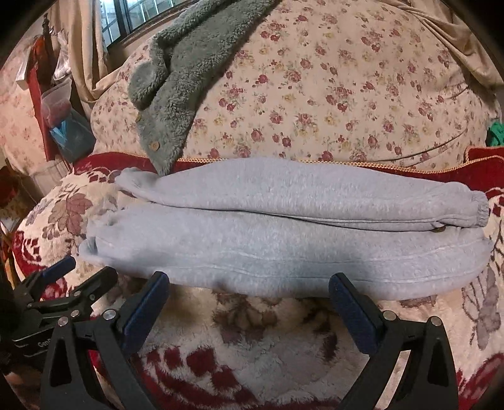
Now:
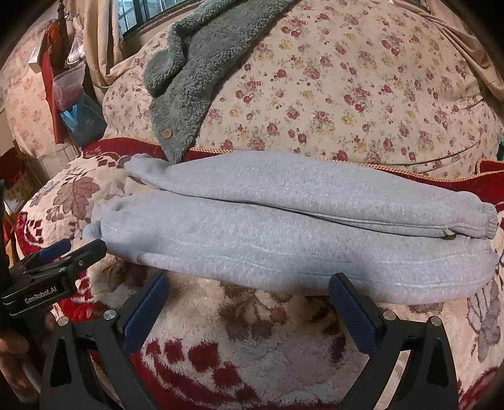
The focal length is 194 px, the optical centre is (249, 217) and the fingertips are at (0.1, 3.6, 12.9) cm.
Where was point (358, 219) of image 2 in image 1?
[344, 219]
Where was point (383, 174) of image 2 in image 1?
[370, 171]
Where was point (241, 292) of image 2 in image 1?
[233, 299]
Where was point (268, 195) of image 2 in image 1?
[254, 202]
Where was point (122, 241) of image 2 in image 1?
[117, 256]
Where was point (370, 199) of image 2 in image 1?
[355, 199]
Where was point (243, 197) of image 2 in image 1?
[230, 206]
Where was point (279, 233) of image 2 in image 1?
[266, 239]
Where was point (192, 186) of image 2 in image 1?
[181, 198]
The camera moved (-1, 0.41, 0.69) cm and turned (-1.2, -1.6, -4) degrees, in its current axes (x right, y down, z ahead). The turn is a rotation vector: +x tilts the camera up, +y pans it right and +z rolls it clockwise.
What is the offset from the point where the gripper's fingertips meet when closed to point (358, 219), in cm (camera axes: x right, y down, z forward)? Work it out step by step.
Match in image 1: (344, 219)
Lens distortion: too large to triangulate
Estimated depth ≈ 20.7 cm
Right of the camera ≈ 13.2 cm
Down from the camera ≈ 0.3 cm
From the fingertips = (right, down, depth) - fingertips = (13.2, 0.3, 20.7) - (0.1, 3.6, 12.9) = (13.1, -3.3, 7.8) cm
Between the fingers? no
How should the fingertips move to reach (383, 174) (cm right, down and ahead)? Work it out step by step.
Match in image 1: (370, 171)
Lens distortion: too large to triangulate
Estimated depth ≈ 24.6 cm
Right of the camera ≈ 21.2 cm
Down from the camera ≈ -6.8 cm
From the fingertips = (right, down, depth) - fingertips = (21.2, -6.8, 24.6) - (0.1, 3.6, 12.9) = (21.1, -10.4, 11.7) cm
Between the fingers? no
